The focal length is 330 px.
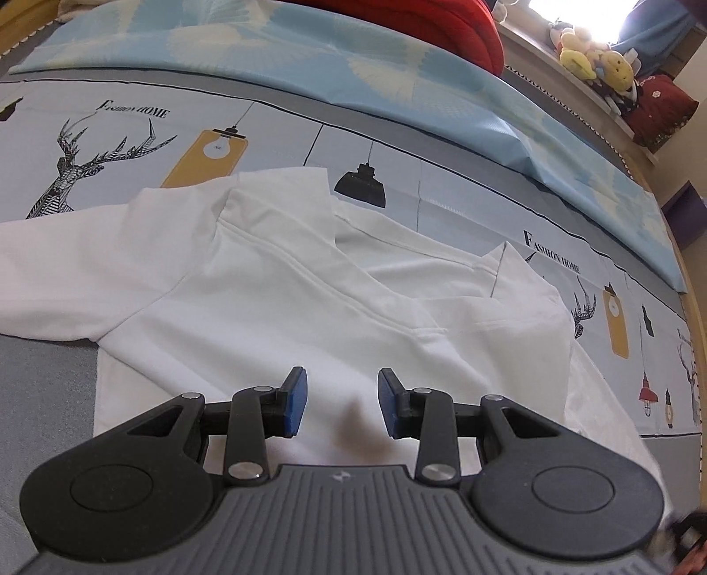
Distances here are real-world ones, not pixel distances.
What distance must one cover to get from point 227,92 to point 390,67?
28.1 centimetres

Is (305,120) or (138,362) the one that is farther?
(305,120)

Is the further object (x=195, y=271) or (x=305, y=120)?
(x=305, y=120)

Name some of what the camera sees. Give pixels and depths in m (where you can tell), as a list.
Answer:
- patterned bedsheet (442,194): 0.379 m
- red pillow (442,31): 0.435 m
- white T-shirt (274,283)
- light blue blanket (309,58): 0.411 m

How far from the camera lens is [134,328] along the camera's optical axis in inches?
7.86

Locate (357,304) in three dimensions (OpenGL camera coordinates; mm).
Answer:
(9, -6, -235)

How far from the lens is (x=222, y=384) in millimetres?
194

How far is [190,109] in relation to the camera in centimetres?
32.9

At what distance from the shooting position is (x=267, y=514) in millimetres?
48

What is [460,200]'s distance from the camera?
38.6 centimetres

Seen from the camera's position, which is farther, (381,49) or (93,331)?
(381,49)

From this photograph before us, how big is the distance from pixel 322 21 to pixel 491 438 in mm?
642

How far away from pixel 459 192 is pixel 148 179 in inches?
14.37

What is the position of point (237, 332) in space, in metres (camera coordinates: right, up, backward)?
(-0.073, -0.025, -0.215)

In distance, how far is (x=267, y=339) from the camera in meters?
0.217

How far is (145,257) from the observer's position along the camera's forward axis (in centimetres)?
22.5

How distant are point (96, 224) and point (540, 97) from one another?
45.83 inches

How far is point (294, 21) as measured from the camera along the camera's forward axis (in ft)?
1.418
